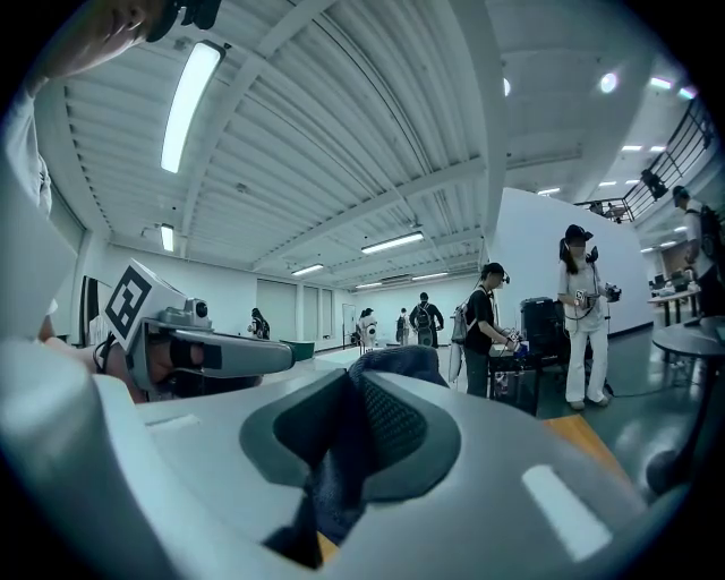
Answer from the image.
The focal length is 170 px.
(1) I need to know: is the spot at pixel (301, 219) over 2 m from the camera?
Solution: Yes.
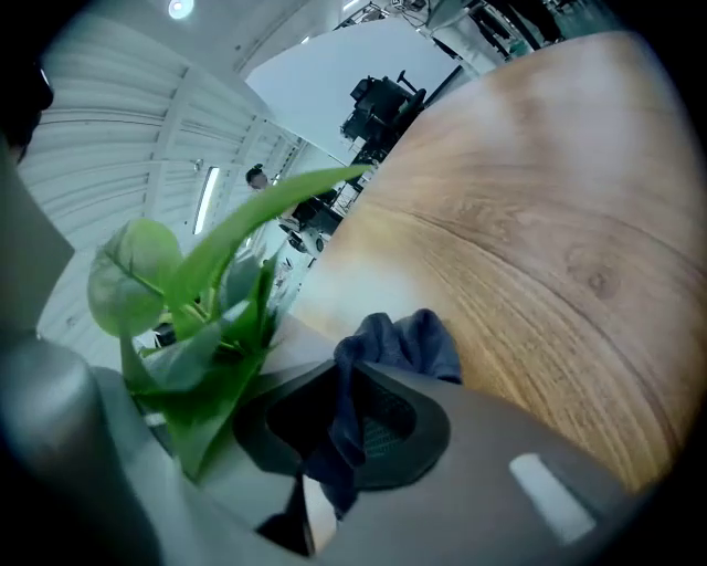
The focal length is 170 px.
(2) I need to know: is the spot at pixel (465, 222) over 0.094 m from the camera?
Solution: Yes.
